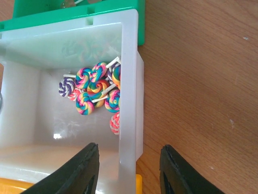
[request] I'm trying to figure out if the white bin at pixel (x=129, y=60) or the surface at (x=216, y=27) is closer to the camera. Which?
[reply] the white bin at pixel (x=129, y=60)
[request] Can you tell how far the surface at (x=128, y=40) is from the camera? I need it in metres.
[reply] around 0.105 m
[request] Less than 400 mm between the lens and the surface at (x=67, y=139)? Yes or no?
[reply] yes
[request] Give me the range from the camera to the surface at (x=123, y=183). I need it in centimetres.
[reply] around 9.6 cm
